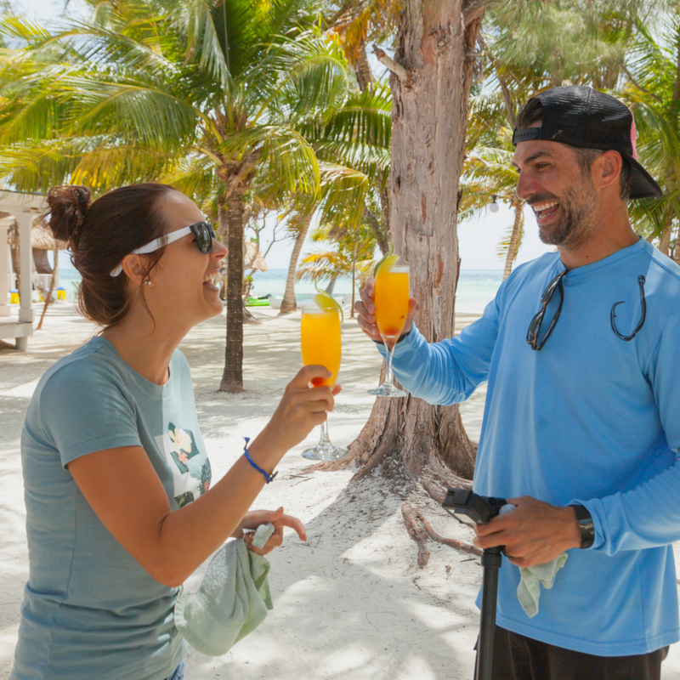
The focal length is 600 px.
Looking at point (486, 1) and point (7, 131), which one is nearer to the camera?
point (486, 1)

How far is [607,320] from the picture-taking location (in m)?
1.43

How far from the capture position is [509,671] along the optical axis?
5.14 ft

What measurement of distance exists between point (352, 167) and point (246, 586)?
8.80m

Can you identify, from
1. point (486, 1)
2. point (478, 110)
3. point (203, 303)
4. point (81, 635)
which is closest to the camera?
point (81, 635)

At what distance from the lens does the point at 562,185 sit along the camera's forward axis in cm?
155

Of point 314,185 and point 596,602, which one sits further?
point 314,185

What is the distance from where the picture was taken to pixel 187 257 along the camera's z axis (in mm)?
1491

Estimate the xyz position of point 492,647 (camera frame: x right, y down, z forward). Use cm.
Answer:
(32, 64, 125)

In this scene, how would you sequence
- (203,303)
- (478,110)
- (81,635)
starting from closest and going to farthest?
(81,635) → (203,303) → (478,110)

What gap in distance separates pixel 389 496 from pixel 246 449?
10.8 ft

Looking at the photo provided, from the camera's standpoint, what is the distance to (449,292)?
443cm

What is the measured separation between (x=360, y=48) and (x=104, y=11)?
6.81m

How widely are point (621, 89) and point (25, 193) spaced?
9902 mm

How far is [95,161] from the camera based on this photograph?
7902 millimetres

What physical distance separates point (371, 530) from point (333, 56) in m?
6.33

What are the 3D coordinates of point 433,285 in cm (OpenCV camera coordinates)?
(68, -40, 434)

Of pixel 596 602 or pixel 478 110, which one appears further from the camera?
pixel 478 110

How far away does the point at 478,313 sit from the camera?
93.2 ft

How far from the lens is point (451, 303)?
14.7ft

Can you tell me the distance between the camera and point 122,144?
8.14 m

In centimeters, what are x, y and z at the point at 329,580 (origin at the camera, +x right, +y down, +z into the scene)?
(-6, 137, 343)

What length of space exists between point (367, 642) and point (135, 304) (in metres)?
2.11
